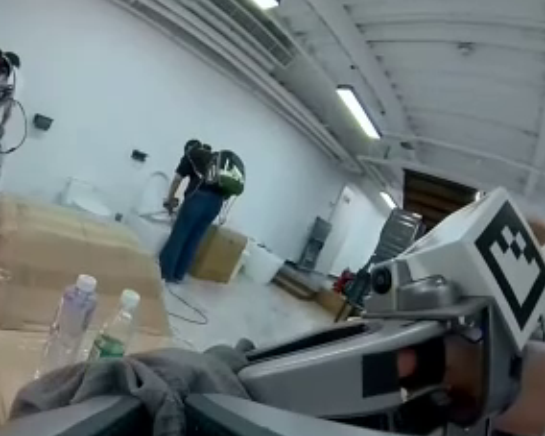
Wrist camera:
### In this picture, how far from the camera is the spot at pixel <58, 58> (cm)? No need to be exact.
around 202 centimetres

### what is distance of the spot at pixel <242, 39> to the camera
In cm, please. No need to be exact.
around 293 centimetres

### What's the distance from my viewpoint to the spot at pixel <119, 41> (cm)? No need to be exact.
around 242 centimetres

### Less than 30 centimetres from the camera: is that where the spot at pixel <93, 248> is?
no

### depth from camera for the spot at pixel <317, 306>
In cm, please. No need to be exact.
around 459 centimetres

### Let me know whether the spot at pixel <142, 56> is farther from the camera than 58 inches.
yes

